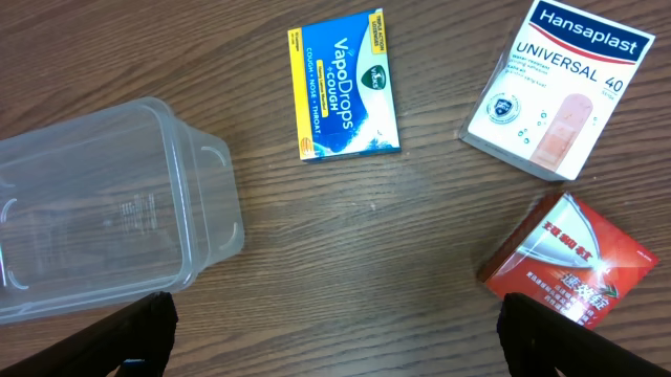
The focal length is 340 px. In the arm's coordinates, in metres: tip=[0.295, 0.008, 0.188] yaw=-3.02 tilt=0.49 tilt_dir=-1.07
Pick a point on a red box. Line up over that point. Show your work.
Red box: pixel (569, 261)
Going straight down, the gripper lands at: (378, 234)
Gap right in the picture ~ 0.132 m
Gap up in the picture ~ -0.011 m
Picture right, in the arm's axes = (cos(yaw), sin(yaw)) = (cos(-3.02), sin(-3.02)) = (-0.993, -0.121)
Picture up, in the arm's axes = (-sin(yaw), cos(yaw)) = (0.121, -0.993)
Move = gap right * picture right + gap up * picture up = 0.132 * (-0.993, -0.121) + (-0.011) * (0.121, -0.993) = (-0.132, -0.005) m
Target = tip + move = (0.295, 0.008) + (-0.132, -0.005) = (0.163, 0.003) m
Length of the move = sqrt((-0.132)**2 + (-0.005)**2) = 0.132 m
Lined up to begin with (within 0.02 m)? 0.132 >= 0.02, so no
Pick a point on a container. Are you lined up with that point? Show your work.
Container: pixel (120, 207)
Going straight down, the gripper lands at: (378, 234)
Gap right in the picture ~ -0.262 m
Gap up in the picture ~ 0.017 m
Picture right, in the arm's axes = (cos(yaw), sin(yaw)) = (cos(-3.02), sin(-3.02)) = (-0.993, -0.121)
Picture up, in the arm's axes = (-sin(yaw), cos(yaw)) = (0.121, -0.993)
Move = gap right * picture right + gap up * picture up = -0.262 * (-0.993, -0.121) + 0.017 * (0.121, -0.993) = (0.262, 0.015) m
Target = tip + move = (0.295, 0.008) + (0.262, 0.015) = (0.557, 0.023) m
Length of the move = sqrt(0.262**2 + 0.015**2) = 0.262 m
Lined up (within 0.02 m)? 0.262 >= 0.02, so no
